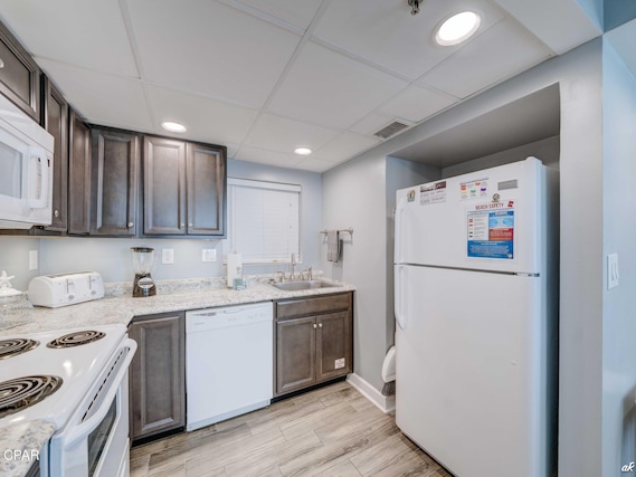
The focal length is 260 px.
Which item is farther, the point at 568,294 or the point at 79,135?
the point at 79,135

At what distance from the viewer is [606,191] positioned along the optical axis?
1.11 metres

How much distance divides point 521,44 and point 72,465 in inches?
87.1

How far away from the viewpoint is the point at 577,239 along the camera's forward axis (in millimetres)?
1163

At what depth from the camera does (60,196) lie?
1.50m

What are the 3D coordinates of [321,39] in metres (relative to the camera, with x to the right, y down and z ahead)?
(0.01, -0.86, 1.11)

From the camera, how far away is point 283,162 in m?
2.79

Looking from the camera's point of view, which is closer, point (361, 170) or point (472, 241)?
point (472, 241)

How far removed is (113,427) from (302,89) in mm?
1875

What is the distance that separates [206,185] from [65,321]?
135 cm

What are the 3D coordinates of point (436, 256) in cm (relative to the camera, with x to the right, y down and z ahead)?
(73, 11, 159)

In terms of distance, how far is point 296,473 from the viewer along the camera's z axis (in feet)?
5.07

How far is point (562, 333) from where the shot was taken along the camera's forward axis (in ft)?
3.95

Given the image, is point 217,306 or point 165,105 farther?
point 217,306

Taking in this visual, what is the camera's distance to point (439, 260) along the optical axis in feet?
5.15

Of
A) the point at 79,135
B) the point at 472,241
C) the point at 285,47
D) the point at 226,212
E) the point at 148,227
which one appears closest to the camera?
the point at 285,47

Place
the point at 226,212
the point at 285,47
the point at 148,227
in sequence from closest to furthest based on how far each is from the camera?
the point at 285,47
the point at 148,227
the point at 226,212

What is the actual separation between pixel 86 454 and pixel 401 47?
1.91 m

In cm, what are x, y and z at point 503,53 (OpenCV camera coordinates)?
(86, -86, 120)

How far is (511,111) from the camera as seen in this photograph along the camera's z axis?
147cm

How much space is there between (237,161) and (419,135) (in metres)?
1.82

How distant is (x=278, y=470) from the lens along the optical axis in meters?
1.56

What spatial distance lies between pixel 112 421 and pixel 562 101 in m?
2.49
